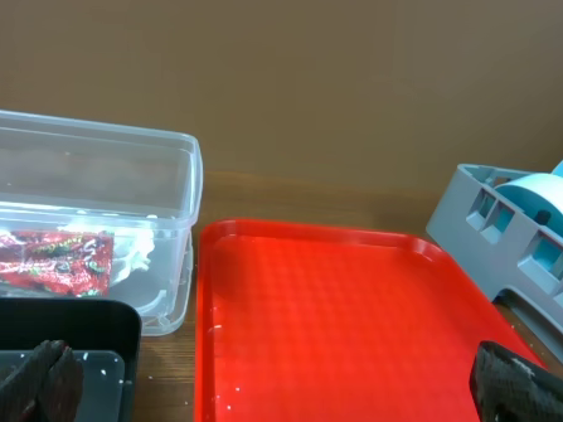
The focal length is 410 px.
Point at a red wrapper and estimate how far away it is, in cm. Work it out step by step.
Position in the image: (56, 262)
Endpoints: (10, 284), (12, 234)
Size in the image = √((12 - 10)² + (284 - 234)²) = 50 px
Physical size ≈ 3.9 cm
Distance from the camera = focal length × physical size / size in the image = 410 × 3.9 / 50 = 32.0 cm
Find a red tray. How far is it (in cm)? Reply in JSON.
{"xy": [346, 318], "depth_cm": 37.9}
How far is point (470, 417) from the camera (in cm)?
30.7
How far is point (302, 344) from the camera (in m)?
0.34
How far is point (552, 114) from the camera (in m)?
0.68
